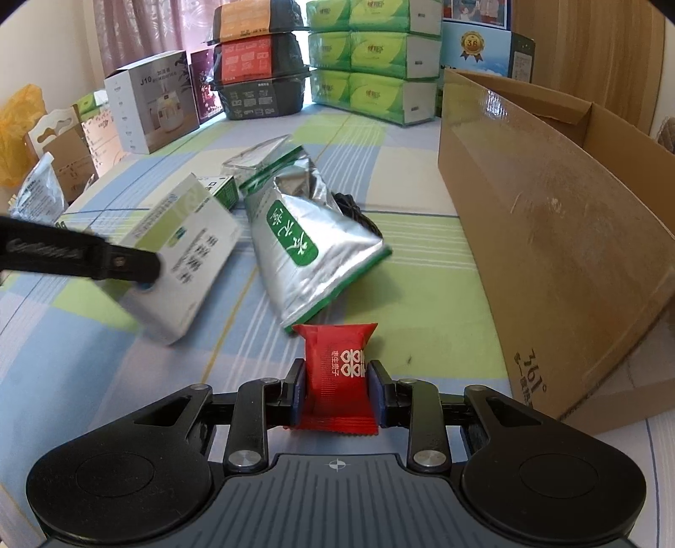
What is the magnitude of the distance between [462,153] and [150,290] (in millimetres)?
265

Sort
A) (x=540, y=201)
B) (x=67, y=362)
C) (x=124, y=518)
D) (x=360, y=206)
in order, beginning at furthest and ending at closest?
(x=360, y=206), (x=67, y=362), (x=540, y=201), (x=124, y=518)

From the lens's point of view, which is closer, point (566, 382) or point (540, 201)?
point (566, 382)

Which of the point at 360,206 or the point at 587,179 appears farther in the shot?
the point at 360,206

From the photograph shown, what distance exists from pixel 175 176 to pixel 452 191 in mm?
363

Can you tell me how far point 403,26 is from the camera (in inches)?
13.42

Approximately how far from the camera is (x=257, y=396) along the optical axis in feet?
0.28

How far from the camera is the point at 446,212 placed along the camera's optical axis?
0.942ft

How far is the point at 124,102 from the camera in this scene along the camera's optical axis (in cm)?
40.9

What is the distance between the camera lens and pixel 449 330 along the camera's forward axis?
19.2 cm

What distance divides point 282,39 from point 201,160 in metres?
0.28

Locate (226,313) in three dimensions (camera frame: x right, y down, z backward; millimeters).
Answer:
(-76, 15, -211)

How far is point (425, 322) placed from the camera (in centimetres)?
19.8

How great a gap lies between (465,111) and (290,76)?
0.40 metres

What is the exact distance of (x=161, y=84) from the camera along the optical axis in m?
0.42

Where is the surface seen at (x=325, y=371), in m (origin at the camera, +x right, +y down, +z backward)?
(-0.004, 0.034, -0.132)

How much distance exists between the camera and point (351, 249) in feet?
0.65

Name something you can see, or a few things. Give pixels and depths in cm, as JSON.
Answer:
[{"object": "open cardboard box", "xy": [549, 236], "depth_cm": 11.8}, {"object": "red packet", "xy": [338, 371], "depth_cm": 13.2}]
